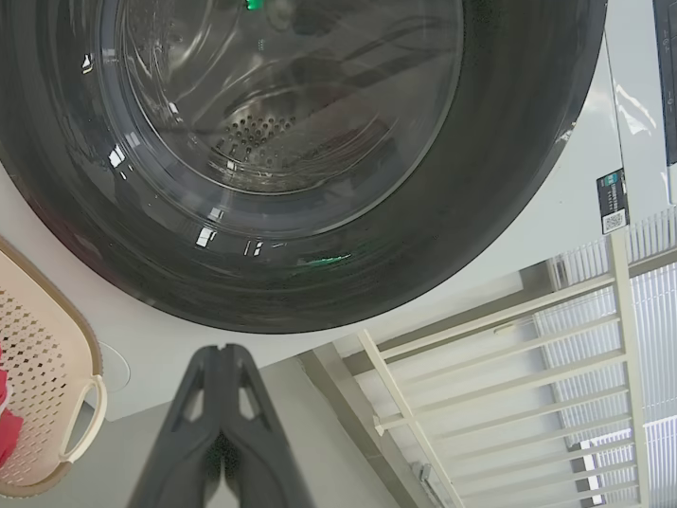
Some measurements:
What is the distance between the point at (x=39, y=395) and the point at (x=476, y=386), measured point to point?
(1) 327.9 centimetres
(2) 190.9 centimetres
(2)
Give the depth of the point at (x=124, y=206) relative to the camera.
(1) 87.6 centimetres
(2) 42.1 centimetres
(2)
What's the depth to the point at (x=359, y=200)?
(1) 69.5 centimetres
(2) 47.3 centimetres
(2)
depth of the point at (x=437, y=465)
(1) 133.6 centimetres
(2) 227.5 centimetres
(2)
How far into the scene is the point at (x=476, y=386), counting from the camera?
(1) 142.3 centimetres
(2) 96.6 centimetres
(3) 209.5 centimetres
(3)
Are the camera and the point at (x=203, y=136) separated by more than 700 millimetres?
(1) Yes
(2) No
(2)
